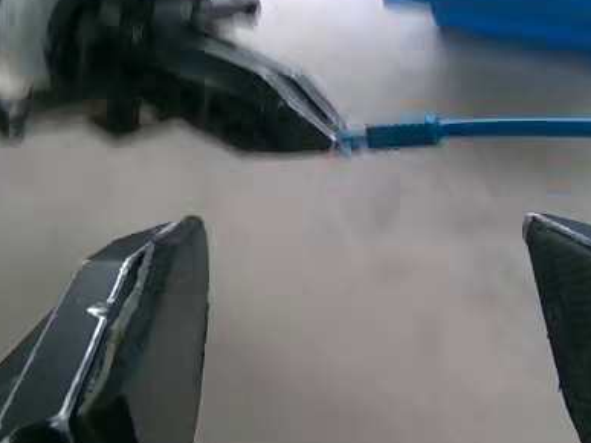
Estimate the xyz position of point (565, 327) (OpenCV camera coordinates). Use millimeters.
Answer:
(39, 15, 89)

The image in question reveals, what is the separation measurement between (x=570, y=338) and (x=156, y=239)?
0.197 ft

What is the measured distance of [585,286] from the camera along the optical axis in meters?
0.081

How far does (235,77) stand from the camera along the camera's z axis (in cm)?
17.4

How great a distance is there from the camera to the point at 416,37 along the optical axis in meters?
0.282

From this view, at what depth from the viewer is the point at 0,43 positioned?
21.2 cm

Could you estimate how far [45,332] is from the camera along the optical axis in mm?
66

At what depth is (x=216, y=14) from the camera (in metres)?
0.215

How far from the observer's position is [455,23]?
0.919ft

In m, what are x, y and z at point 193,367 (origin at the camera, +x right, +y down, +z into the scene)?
(-0.014, 0.021, 0.087)

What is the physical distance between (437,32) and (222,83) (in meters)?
0.148

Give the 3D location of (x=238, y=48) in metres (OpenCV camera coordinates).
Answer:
(-0.018, -0.054, 0.185)

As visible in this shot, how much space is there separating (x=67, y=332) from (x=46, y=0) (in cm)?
16.5

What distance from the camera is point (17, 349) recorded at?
65mm

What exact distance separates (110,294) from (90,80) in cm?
15.0

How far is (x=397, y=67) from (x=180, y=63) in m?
0.121

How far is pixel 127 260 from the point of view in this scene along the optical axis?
0.250ft
